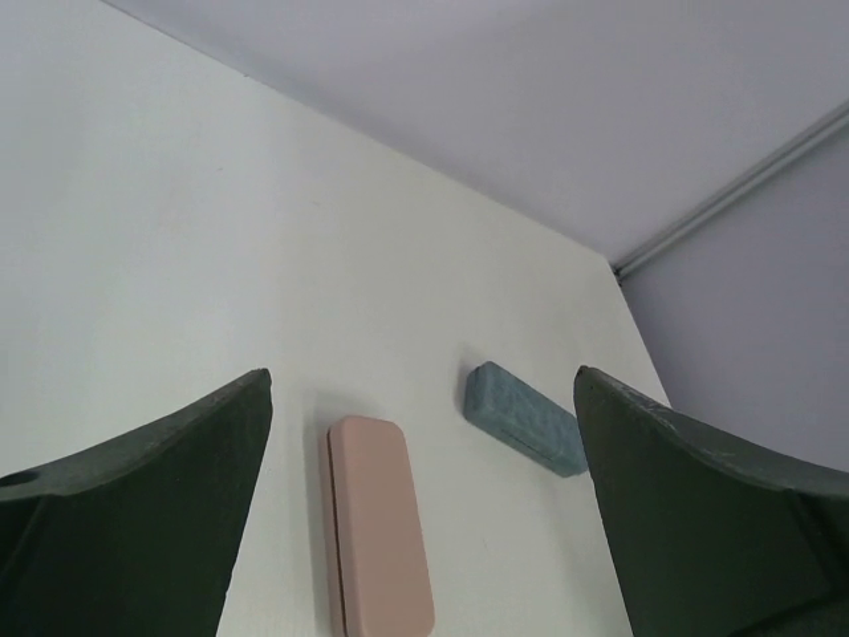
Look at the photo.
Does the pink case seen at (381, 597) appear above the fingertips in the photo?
No
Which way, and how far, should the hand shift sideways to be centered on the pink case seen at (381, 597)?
3.1 centimeters to the left
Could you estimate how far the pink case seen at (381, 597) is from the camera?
Approximately 35.0 centimeters
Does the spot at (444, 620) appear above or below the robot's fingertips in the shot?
Below
